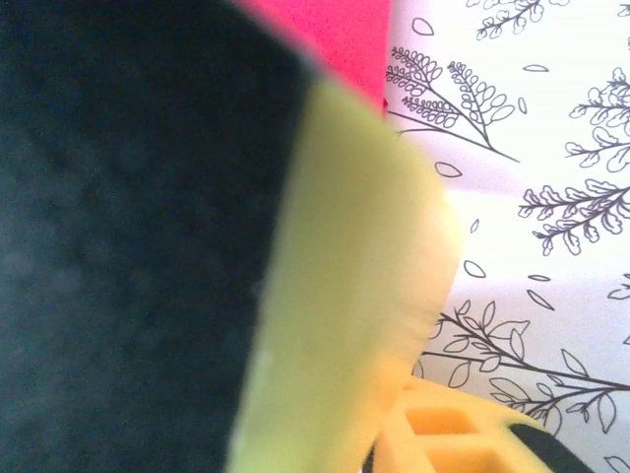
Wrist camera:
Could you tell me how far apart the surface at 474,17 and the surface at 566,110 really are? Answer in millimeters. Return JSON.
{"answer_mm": 31}
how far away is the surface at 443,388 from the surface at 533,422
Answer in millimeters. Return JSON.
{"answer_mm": 17}
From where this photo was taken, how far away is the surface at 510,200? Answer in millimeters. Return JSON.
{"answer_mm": 83}
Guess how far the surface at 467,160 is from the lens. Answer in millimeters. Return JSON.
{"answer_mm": 88}
